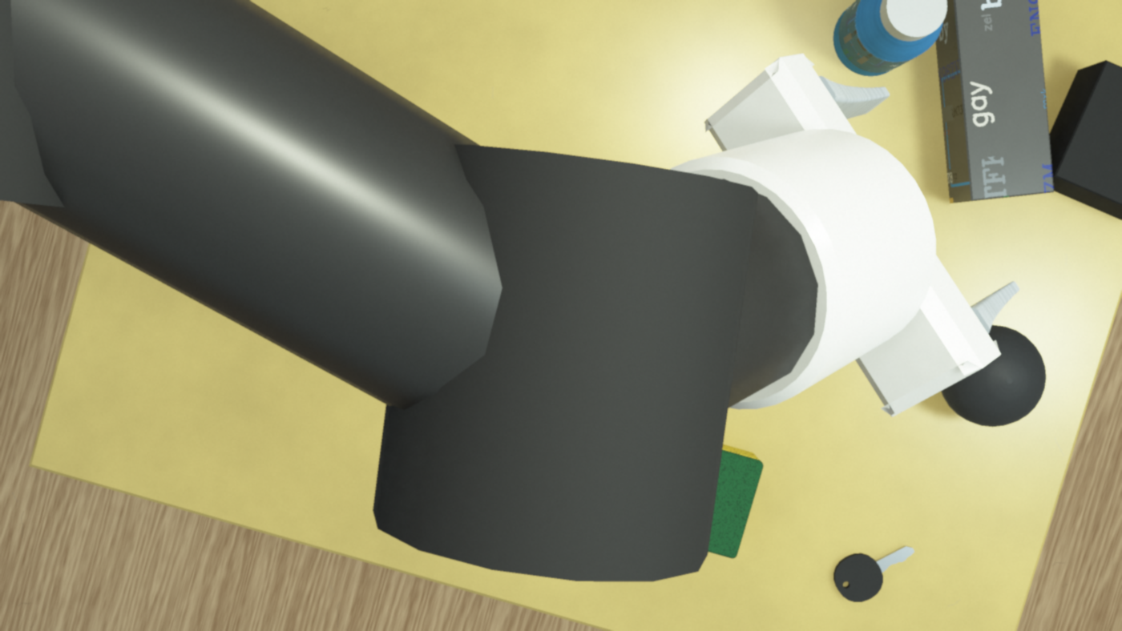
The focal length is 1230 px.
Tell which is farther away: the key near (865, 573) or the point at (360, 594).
I think the point at (360, 594).
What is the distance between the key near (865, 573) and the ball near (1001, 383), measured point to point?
About 5.5 in, straight-line.
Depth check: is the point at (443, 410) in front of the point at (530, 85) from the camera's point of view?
Yes
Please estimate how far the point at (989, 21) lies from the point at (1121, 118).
Straight line: 3.5 in.
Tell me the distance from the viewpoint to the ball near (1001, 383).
25.9 in.
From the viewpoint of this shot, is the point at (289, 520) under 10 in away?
No
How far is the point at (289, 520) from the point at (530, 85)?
Best guess: 11.3 in.
